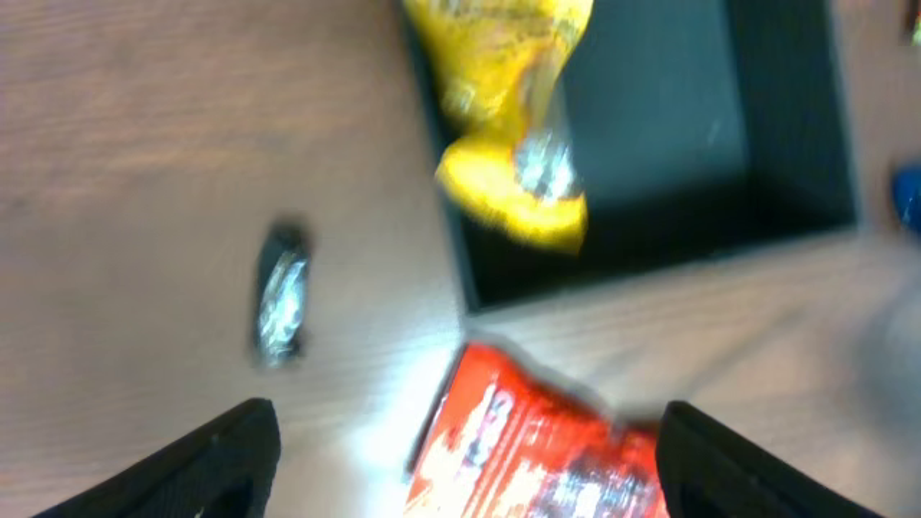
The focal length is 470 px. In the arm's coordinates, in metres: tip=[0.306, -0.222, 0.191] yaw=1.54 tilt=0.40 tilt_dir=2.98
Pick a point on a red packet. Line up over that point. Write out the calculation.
Red packet: pixel (525, 458)
Going straight down, the gripper lands at: (445, 293)
Offset right in the image ≈ 0.054 m
Offset up in the image ≈ -0.109 m
Image right, in the arm's axes = (cos(yaw), sin(yaw)) = (cos(1.54), sin(1.54)) = (0.031, 1.000)
Image up, in the arm's axes = (-sin(yaw), cos(yaw)) = (-1.000, 0.031)
Move = offset right × image right + offset up × image up = 0.054 × (0.031, 1.000) + (-0.109) × (-1.000, 0.031) = (0.111, 0.051) m
Goal = tip + move = (0.306, -0.222) + (0.111, 0.051) = (0.417, -0.171) m
Length of the move = √(0.111² + 0.051²) = 0.122 m
Lined up before the move (within 0.02 m)? 0.122 ≥ 0.02, so no
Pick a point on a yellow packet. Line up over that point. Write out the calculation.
Yellow packet: pixel (500, 42)
Going straight down, the gripper lands at: (445, 293)
Offset right in the image ≈ 0.022 m
Offset up in the image ≈ 0.127 m
Image right, in the arm's axes = (cos(yaw), sin(yaw)) = (cos(1.54), sin(1.54)) = (0.031, 1.000)
Image up, in the arm's axes = (-sin(yaw), cos(yaw)) = (-1.000, 0.031)
Move = offset right × image right + offset up × image up = 0.022 × (0.031, 1.000) + 0.127 × (-1.000, 0.031) = (-0.126, 0.026) m
Goal = tip + move = (0.306, -0.222) + (-0.126, 0.026) = (0.180, -0.196) m
Length of the move = √((-0.126)² + 0.026²) = 0.129 m
Lined up before the move (within 0.02 m)? 0.129 ≥ 0.02, so no
